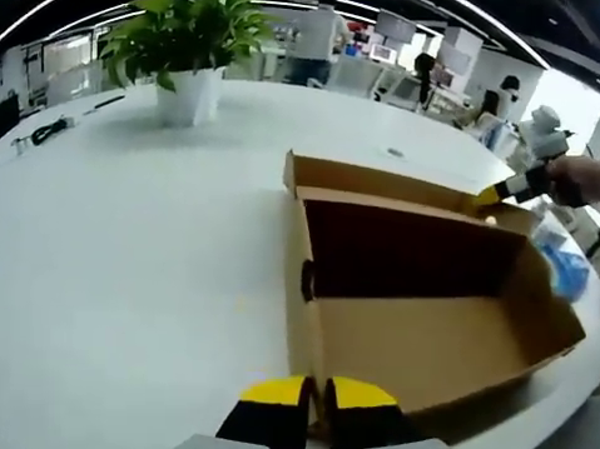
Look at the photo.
(1) What's the depth to pixel (194, 156) in inches?
Solution: It's roughly 16.3 inches from the lens.
(2) What is the direct line distance between pixel (129, 220) and pixel (333, 40) in inches?
Solution: Approximately 107.5 inches.
(3) Compute the depth of pixel (474, 215) in camera coordinates. (Unit: inches)
Solution: 14.0 inches, roughly.
(4) From this vantage point, how far off is pixel (333, 40) in inches?
Solution: Its depth is about 86.6 inches.
(5) Figure out whether pixel (129, 220) or pixel (371, 93) is nearer the camera.
Solution: Going with pixel (129, 220).
(6) Estimate the distance between the camera and pixel (300, 149). (Unit: inches)
Solution: Close to 19.1 inches.
(7) How far is it from pixel (194, 156) over to pixel (300, 149) in inches?
Solution: Looks like 7.5 inches.
(8) Estimate the true distance between pixel (371, 93) and pixel (524, 228). (Unit: inches)
Solution: Approximately 86.1 inches.
